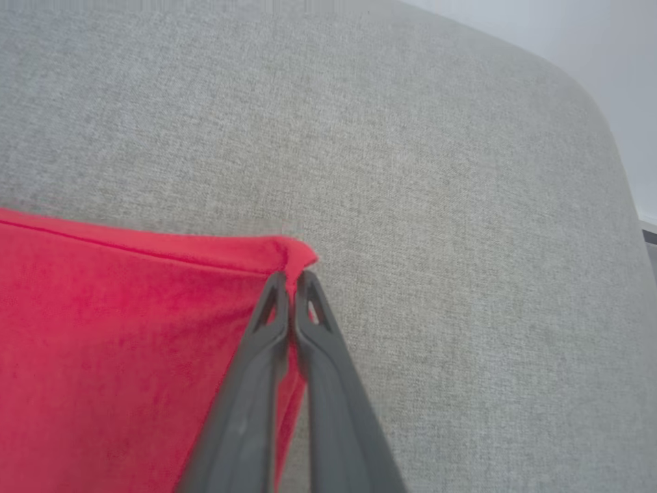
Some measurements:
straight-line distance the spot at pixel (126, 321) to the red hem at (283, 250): 65mm
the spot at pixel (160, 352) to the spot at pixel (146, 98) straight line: 111mm
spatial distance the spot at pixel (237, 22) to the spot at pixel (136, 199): 122mm
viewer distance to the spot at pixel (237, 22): 186mm
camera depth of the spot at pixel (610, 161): 272mm
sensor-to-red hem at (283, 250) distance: 139mm
